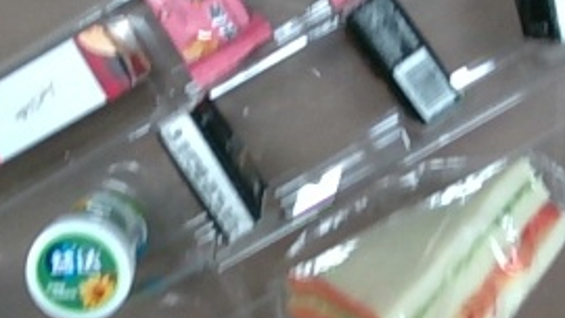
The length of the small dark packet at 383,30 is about 7.1 centimeters.
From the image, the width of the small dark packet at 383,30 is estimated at 2.8 centimeters.
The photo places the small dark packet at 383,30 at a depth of 42.0 centimeters.
